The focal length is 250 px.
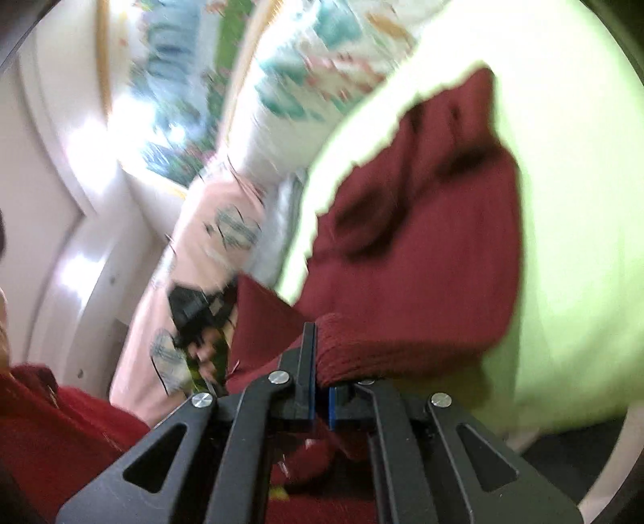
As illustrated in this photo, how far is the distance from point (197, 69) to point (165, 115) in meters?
0.403

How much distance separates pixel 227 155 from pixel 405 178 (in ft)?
3.370

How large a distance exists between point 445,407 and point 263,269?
84.6 centimetres

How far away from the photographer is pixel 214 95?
0.878 meters

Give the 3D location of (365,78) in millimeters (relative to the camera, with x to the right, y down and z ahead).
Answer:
(127, -519, 538)

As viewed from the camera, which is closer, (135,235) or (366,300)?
(366,300)

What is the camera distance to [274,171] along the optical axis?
3.172 feet

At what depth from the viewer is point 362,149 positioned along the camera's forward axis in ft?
1.757

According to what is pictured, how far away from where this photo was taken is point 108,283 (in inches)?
82.51

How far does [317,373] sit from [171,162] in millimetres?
1774

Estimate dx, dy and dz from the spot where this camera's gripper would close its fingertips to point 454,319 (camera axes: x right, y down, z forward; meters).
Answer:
(0.089, 0.000, 0.017)

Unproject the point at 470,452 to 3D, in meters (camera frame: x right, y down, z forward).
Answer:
(0.044, 0.055, 0.046)

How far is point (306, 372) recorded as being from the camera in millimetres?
85

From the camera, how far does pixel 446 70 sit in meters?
0.268

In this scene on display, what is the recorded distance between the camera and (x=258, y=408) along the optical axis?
0.207 feet

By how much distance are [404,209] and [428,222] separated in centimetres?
5.4

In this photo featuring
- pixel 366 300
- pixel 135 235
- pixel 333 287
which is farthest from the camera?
pixel 135 235

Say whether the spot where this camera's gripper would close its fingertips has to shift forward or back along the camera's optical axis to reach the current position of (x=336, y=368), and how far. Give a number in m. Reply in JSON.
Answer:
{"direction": "back", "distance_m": 0.045}

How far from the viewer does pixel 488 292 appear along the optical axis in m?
0.129

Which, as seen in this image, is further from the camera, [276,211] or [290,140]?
[276,211]

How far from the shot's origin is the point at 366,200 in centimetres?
30.1

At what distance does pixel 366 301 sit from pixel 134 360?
0.812 metres

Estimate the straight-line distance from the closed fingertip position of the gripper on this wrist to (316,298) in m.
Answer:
0.282

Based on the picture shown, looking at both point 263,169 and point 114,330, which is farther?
point 114,330

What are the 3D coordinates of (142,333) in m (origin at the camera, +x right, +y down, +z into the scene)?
(-0.603, 0.231, 0.662)

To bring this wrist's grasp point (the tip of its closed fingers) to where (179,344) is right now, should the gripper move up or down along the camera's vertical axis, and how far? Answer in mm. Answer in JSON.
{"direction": "down", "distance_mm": 105}

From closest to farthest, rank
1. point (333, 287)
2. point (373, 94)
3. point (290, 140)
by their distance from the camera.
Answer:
1. point (333, 287)
2. point (373, 94)
3. point (290, 140)
